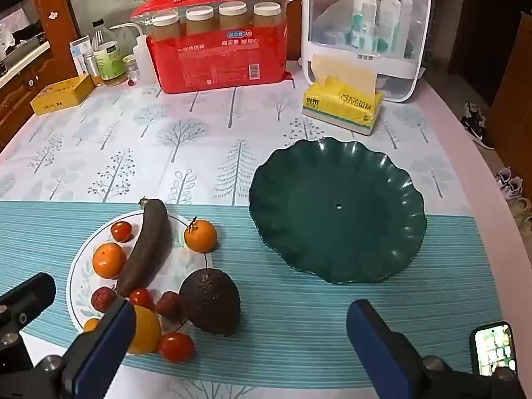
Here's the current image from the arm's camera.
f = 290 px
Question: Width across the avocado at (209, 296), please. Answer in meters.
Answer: 0.059 m, roughly.

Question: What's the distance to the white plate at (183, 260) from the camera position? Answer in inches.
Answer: Its depth is about 13.8 in.

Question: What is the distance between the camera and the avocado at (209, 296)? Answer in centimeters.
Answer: 26.4 cm or so.

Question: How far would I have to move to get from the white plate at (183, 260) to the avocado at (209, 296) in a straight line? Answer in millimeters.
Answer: Looks like 98 mm.

